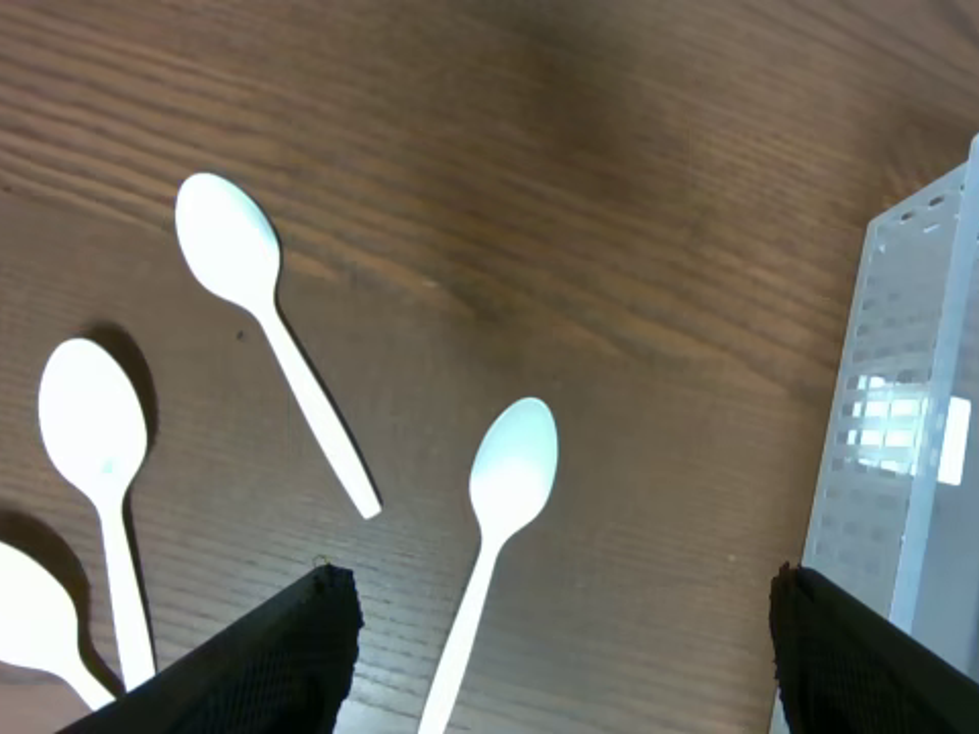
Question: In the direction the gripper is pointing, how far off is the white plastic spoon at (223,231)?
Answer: ~21.4 centimetres

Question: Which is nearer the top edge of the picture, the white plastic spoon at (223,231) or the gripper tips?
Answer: the white plastic spoon at (223,231)

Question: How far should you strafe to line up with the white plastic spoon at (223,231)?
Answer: 14.6 centimetres to the left

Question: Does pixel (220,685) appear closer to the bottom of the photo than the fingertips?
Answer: yes

